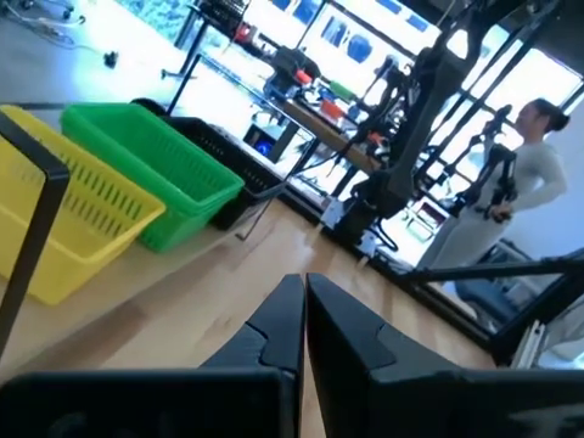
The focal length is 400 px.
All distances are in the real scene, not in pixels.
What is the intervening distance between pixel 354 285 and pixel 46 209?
0.582 m

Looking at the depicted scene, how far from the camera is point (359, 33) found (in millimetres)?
2964

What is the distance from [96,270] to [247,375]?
0.277 metres

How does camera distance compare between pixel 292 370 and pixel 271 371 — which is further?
pixel 292 370

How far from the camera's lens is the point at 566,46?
2739 mm

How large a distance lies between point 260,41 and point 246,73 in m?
0.265

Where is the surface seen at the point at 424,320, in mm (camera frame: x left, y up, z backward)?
(-238, -184, -728)

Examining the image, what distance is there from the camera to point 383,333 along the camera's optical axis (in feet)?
0.231

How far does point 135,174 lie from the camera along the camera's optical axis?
32.0cm

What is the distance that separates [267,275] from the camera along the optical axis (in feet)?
1.760

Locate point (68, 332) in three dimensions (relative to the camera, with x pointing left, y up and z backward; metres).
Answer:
(0.149, -0.076, -0.252)

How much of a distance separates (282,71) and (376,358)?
10.657 ft

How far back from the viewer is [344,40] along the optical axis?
2987mm

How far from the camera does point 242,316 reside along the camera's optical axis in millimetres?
434

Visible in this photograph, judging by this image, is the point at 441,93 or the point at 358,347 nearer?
the point at 358,347

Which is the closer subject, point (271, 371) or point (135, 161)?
point (271, 371)

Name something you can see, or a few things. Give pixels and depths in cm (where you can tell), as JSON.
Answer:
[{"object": "shelf", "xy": [26, 243], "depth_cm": 15.5}, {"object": "person", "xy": [534, 166]}]

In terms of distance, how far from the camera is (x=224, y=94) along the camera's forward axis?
328.9cm
